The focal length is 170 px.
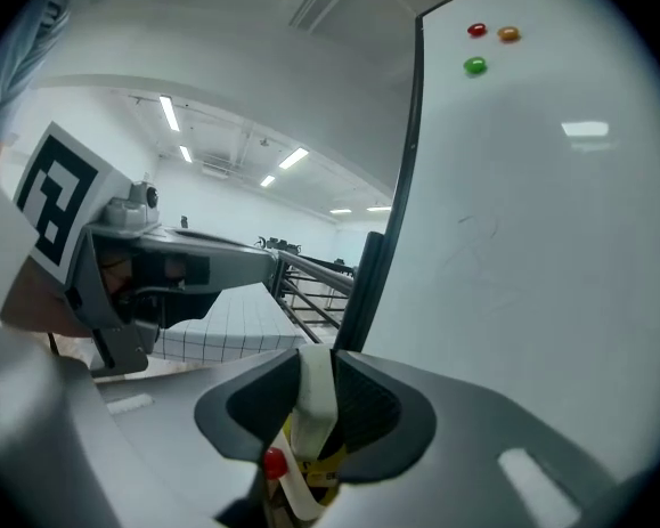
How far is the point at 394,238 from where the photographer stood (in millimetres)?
184

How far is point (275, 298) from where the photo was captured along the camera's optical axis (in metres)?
1.492

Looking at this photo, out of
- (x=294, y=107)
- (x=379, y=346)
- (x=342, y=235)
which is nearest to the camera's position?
(x=379, y=346)

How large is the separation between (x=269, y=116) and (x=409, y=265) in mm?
1813

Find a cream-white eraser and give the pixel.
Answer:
(314, 413)

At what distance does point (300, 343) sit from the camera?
25.87 inches

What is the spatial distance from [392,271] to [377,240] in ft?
0.139

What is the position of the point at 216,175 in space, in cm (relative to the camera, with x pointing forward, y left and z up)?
(483.8, 385.4, 305.2)

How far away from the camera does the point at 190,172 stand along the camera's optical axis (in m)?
4.542

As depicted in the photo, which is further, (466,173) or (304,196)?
(304,196)

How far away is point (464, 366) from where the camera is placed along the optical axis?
4.03 inches

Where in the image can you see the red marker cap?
(270, 463)

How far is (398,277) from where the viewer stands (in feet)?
0.570

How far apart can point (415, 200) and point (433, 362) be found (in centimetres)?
16.0

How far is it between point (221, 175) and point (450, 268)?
6.830 m

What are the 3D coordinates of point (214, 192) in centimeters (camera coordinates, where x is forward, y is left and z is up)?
(502.4, 395.0, 250.0)

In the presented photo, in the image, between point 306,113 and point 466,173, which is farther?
point 306,113

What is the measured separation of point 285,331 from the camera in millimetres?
660

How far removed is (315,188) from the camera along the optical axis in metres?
5.484
